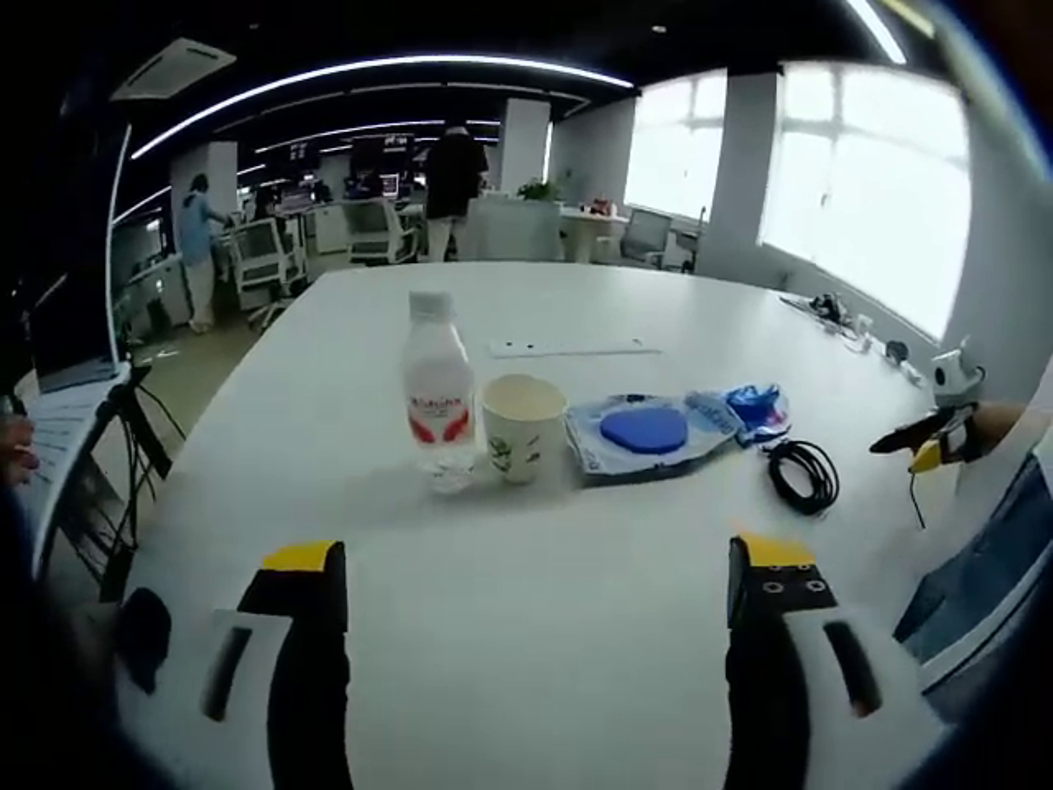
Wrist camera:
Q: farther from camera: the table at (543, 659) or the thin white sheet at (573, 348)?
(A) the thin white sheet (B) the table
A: (A)
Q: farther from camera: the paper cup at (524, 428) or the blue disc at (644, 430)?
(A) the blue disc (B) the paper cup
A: (A)
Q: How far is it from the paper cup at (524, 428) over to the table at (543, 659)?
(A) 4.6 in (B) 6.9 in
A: (B)
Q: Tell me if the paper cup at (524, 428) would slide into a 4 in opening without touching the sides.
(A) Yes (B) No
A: (A)
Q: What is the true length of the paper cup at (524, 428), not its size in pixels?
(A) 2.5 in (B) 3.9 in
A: (B)
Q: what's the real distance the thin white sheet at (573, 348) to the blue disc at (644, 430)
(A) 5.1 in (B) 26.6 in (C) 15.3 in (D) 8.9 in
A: (D)
